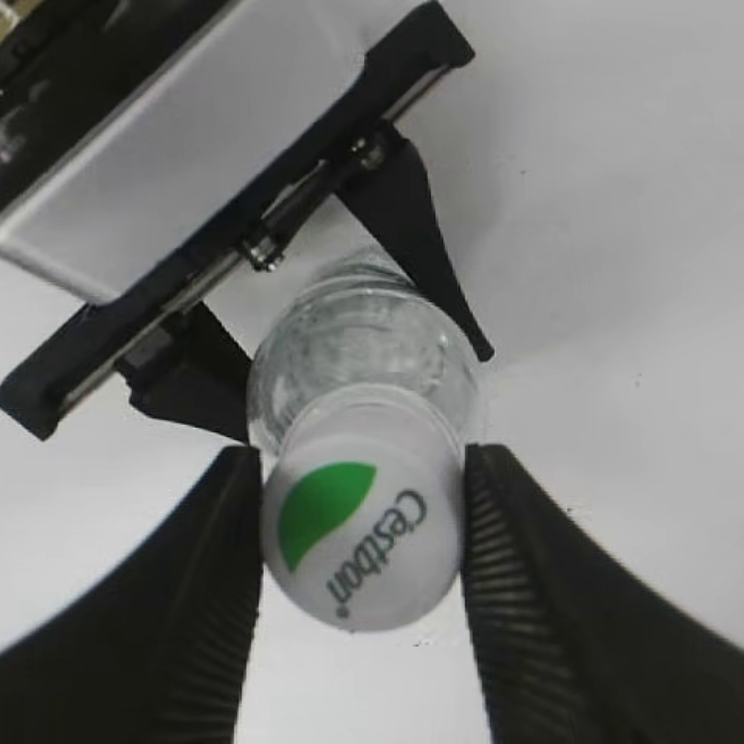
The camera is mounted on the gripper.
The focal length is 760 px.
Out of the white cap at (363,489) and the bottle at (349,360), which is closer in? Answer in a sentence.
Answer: When the white cap at (363,489) and the bottle at (349,360) are compared by distance to the camera, the closer is the white cap.
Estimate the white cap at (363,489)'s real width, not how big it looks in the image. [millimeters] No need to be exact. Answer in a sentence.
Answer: From the image, the width of the white cap at (363,489) is estimated at 29 millimeters.
